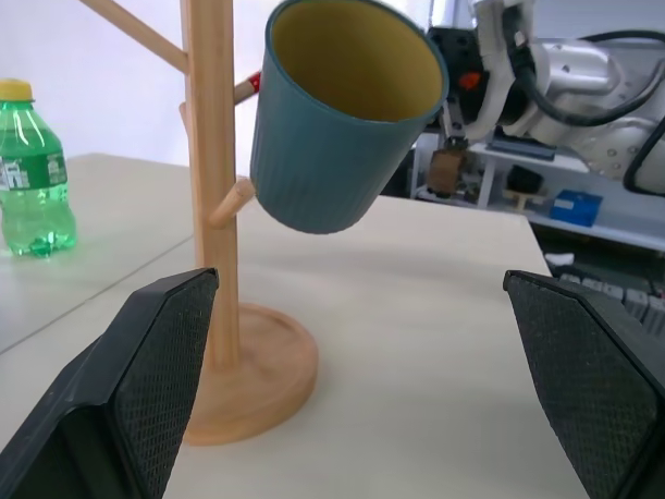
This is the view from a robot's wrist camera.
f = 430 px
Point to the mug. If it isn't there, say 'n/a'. column 341, row 116
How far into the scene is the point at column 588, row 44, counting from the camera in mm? 292 millimetres
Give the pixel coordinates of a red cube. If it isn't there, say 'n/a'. n/a
